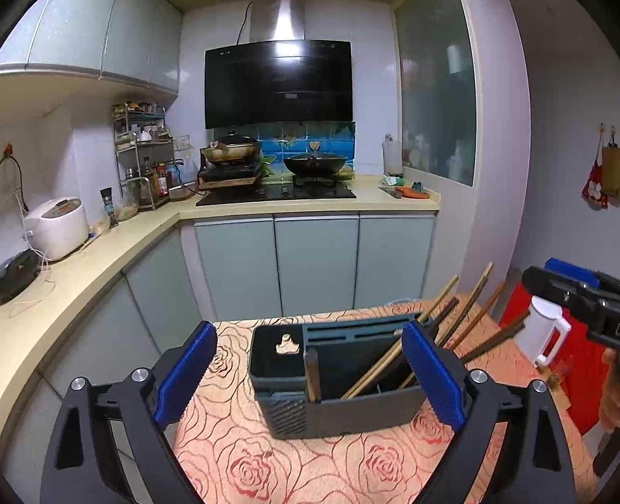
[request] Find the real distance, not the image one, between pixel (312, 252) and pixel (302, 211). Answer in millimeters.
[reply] 191 millimeters
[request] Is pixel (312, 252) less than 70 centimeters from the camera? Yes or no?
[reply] no
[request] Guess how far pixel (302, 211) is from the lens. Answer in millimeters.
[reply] 1028 millimeters
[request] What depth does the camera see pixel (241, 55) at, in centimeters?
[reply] 104.5 centimeters
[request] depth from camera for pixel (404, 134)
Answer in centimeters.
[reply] 134.9 centimeters
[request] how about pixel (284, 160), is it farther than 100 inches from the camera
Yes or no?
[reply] no
